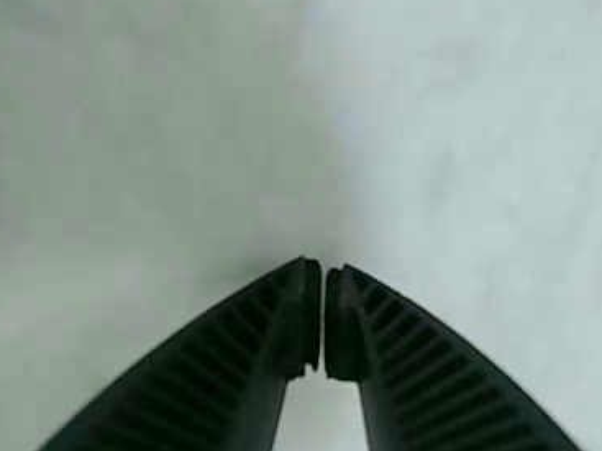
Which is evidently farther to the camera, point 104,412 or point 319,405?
point 319,405

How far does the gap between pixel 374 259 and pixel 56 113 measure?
0.194ft

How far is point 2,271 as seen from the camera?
134mm

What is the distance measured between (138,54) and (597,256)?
87 millimetres

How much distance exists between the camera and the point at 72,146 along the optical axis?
126 millimetres

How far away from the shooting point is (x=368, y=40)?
11.9cm

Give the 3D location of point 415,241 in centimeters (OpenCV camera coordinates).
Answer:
(2.0, 0.3, 13.1)

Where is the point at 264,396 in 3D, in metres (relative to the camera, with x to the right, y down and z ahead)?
(-0.005, 0.024, 0.105)

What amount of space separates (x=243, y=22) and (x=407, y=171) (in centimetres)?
3.7

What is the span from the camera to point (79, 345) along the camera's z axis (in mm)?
139

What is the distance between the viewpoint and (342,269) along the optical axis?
12.7 centimetres

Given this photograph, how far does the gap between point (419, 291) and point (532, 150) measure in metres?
0.032

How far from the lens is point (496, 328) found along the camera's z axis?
137 millimetres

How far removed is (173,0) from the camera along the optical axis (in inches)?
4.62

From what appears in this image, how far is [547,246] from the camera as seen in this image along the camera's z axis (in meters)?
0.131

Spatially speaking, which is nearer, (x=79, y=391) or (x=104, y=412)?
(x=104, y=412)

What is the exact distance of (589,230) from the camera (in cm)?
13.0

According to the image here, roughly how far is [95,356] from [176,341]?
0.038 m

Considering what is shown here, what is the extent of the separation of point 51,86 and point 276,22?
0.124 ft

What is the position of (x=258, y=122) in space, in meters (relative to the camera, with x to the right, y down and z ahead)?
(-0.007, -0.017, 0.124)
